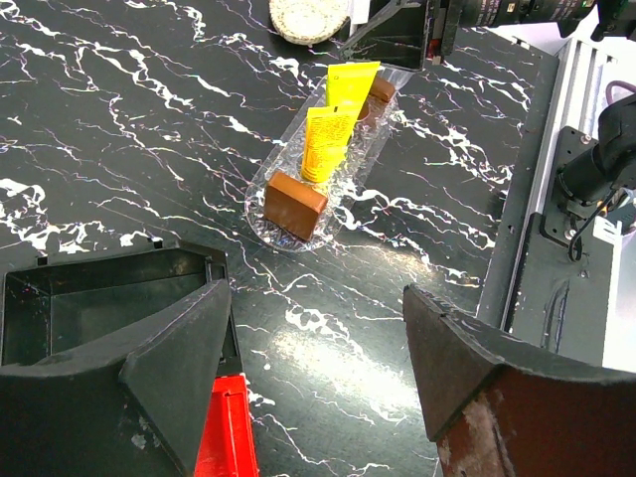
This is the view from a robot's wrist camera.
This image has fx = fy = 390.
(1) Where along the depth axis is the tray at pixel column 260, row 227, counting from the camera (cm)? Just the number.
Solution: 43.9
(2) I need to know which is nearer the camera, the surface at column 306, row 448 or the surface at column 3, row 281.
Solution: surface at column 3, row 281
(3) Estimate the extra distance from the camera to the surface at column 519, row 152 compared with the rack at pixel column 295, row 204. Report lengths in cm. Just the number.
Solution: 18.1
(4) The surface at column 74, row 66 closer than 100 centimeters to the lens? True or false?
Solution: true
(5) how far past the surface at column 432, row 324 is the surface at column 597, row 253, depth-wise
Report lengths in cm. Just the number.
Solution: 39.8
